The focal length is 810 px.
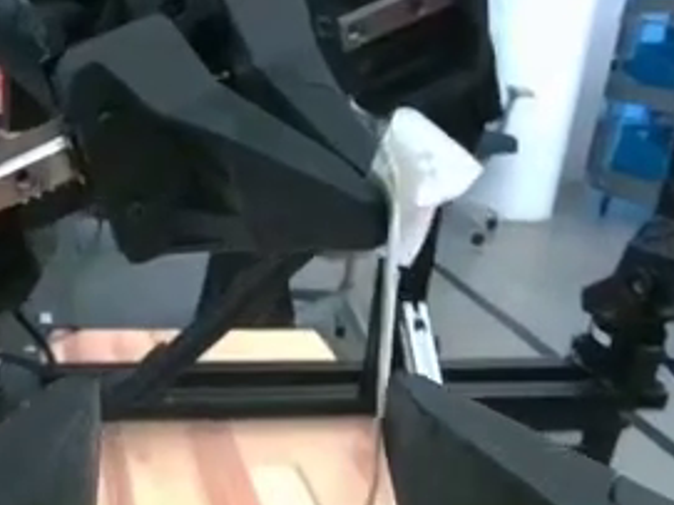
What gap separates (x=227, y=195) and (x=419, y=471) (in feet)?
0.323

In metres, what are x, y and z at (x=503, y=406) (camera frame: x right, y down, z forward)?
(0.143, 0.138, 0.755)

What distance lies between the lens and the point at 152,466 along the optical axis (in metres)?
0.589

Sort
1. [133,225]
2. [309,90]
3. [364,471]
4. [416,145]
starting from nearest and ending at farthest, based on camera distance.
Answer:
1. [416,145]
2. [309,90]
3. [133,225]
4. [364,471]

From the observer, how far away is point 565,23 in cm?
387.6

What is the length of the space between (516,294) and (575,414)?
270.2 centimetres

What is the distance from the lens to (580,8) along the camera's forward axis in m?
3.864

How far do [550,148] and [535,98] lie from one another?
9.88 inches

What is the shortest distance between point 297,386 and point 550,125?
3.505 m

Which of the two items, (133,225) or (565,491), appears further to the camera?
(133,225)

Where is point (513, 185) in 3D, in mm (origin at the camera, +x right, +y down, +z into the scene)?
(805, -314, 4066)

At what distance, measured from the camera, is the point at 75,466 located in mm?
82

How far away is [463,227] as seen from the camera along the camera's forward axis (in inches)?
158.83

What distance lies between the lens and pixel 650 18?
13.948ft

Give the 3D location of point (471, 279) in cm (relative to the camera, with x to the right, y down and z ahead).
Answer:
(53.7, 11.8, 354.0)

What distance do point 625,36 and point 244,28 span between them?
441.9 centimetres

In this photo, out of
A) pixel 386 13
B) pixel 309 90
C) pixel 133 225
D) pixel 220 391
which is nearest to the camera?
pixel 309 90

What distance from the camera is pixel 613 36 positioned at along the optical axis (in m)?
4.242

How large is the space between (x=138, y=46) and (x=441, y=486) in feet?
0.422

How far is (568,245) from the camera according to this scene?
13.628ft

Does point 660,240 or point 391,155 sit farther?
point 660,240

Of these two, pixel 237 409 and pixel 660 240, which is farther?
pixel 660 240

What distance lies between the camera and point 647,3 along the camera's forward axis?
423.4 centimetres
